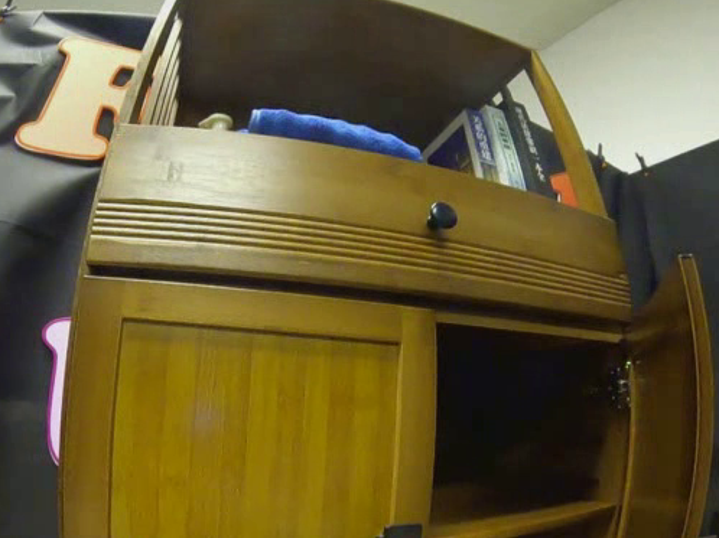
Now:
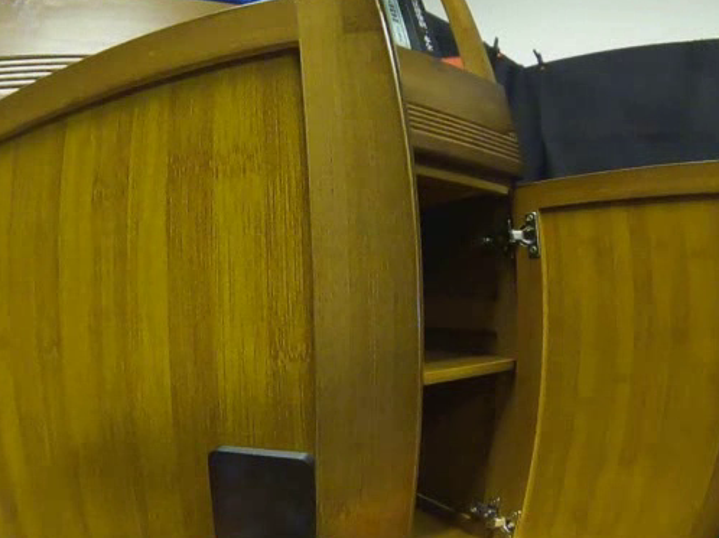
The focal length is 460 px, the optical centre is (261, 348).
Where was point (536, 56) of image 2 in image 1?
[639, 161]
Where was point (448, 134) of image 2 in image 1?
[560, 286]
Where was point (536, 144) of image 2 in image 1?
[645, 266]
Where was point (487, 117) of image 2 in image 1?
[597, 258]
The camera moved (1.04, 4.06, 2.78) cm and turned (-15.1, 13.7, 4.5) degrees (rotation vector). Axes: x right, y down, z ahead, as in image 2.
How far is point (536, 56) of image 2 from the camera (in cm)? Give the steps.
Same point in image 1: (639, 161)
Lens distortion: too large to triangulate
Depth ≈ 92.8 cm
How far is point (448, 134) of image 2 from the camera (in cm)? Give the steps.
Same point in image 1: (560, 286)
Lens distortion: too large to triangulate
Depth ≈ 36.0 cm
